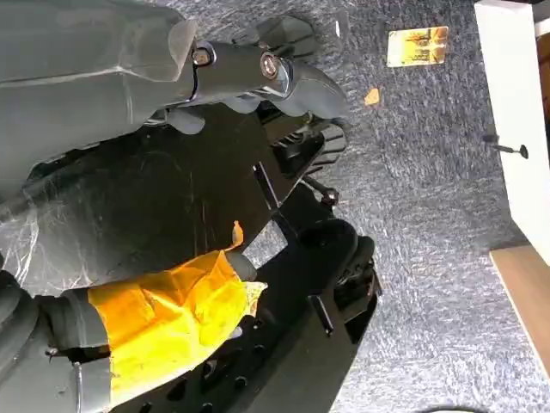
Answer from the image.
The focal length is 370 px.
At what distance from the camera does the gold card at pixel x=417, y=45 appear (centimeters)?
48.7 cm
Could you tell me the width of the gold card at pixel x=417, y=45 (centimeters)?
4.6 cm
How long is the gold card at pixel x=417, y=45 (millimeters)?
71 mm
